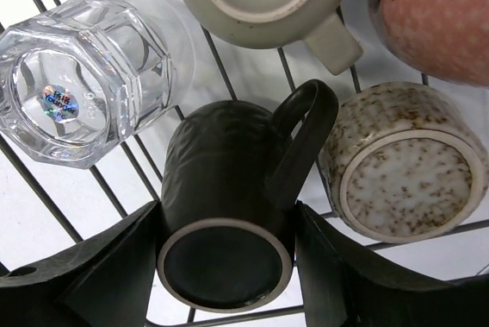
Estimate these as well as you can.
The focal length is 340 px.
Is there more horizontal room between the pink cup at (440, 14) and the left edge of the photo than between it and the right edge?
yes

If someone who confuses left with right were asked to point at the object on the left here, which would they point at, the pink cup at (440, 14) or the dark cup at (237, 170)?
the pink cup

